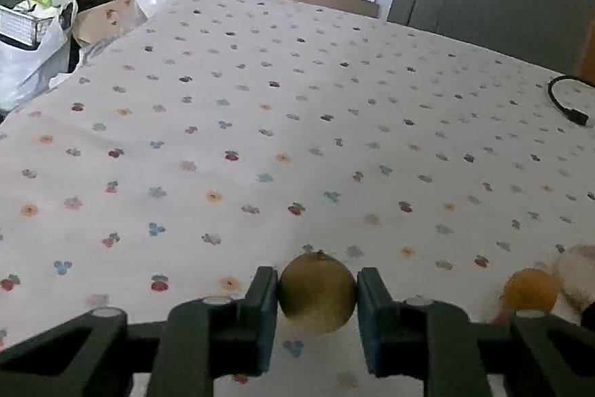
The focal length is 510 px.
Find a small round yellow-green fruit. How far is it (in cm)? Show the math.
Position in the image: (316, 296)
Endpoints: (291, 320), (345, 266)
Size in the image = √((345 - 291)² + (320 - 266)²) = 76 px
Actual size ≈ 2.2 cm
Depth = focal length · actual size / size in the image = 510 · 2.2 / 76 = 14.8 cm
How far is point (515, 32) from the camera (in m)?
1.605
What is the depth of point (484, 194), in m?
0.271
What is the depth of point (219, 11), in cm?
40.0
